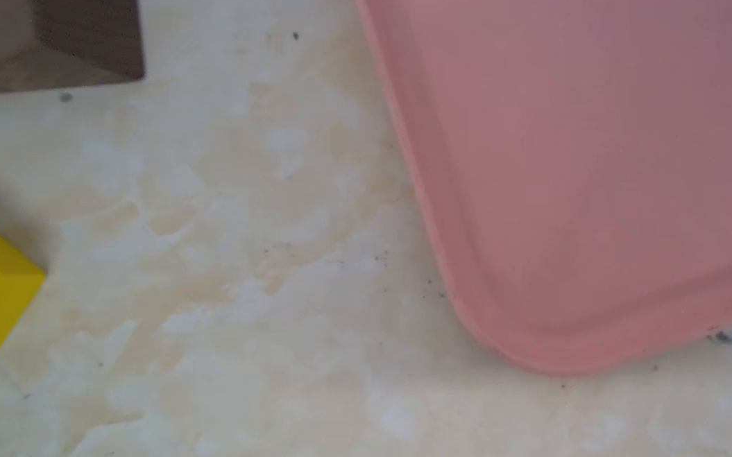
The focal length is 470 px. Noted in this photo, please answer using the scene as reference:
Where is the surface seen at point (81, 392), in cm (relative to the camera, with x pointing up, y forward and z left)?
(-5.0, 16.7, 8.8)

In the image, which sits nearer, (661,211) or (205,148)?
(661,211)

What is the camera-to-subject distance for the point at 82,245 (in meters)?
0.170

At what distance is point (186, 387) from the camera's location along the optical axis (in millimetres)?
159

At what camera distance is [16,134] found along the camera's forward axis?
0.582 ft

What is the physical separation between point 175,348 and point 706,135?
6.80 inches

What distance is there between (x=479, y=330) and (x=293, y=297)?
0.194 ft

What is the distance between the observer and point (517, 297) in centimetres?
13.4

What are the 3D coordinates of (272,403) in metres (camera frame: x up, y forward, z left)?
(-0.052, 0.151, 0.028)

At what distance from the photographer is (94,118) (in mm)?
172

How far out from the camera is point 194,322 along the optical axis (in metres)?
0.159

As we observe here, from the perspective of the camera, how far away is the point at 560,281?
0.131 meters

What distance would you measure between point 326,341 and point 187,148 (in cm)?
6.9

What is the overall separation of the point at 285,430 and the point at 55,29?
0.118 metres

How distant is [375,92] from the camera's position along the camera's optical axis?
0.151m

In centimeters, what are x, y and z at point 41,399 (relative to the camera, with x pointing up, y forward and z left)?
(-5.2, 17.0, 10.0)

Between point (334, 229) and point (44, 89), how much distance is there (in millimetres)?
96

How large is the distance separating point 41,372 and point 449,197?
0.139 meters

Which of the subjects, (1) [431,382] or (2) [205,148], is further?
(2) [205,148]

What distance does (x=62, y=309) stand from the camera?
17.0 centimetres

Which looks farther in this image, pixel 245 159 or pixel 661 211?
pixel 245 159
